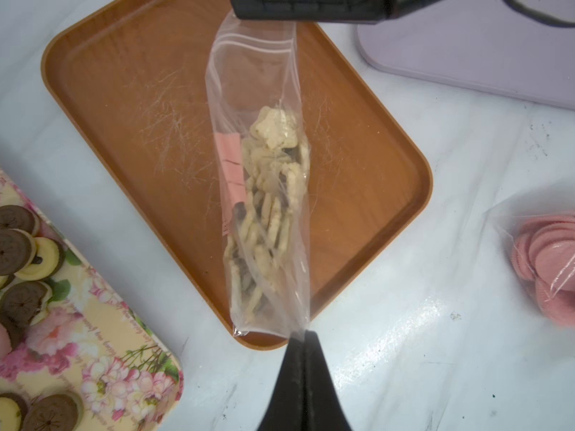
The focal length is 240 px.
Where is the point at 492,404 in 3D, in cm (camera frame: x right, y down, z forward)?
(18.6, 16.0, 20.7)

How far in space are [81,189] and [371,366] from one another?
28.2 cm

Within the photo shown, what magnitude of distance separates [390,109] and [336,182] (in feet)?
0.301

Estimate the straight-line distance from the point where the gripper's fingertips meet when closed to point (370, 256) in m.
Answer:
0.130

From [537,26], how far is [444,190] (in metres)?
0.220

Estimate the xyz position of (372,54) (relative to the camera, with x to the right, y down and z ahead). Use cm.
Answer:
(8.6, -15.2, 23.4)

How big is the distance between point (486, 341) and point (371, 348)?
11.1 centimetres

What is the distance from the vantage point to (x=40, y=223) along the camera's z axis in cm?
20.8

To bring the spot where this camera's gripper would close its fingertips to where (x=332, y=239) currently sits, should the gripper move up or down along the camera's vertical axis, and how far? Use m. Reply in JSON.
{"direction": "up", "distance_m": 0.029}

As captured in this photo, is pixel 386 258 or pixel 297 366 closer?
pixel 297 366

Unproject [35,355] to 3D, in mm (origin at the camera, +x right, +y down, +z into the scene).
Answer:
(-186, 97, 197)

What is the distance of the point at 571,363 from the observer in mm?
213

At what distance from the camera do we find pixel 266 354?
0.674ft

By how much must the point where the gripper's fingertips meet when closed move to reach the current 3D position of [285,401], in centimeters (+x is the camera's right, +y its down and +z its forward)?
(-0.8, -0.3, -3.2)

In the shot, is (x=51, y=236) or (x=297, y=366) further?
(x=51, y=236)

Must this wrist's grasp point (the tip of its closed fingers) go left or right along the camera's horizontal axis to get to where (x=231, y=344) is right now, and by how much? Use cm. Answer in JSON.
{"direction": "left", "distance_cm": 5.2}

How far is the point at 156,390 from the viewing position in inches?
7.81

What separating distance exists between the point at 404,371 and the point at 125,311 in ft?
0.777

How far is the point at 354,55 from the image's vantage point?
0.775 ft

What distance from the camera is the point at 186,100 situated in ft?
0.727

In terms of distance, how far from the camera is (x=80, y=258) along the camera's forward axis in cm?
19.5

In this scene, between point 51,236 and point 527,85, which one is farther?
point 527,85

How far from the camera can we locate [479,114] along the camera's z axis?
23.5 cm

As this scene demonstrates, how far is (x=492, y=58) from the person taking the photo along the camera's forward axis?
24.0cm

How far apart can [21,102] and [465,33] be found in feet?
1.397

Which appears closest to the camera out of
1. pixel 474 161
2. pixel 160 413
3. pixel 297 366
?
pixel 297 366

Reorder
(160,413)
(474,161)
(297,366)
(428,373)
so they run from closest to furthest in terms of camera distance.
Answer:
(297,366)
(160,413)
(428,373)
(474,161)
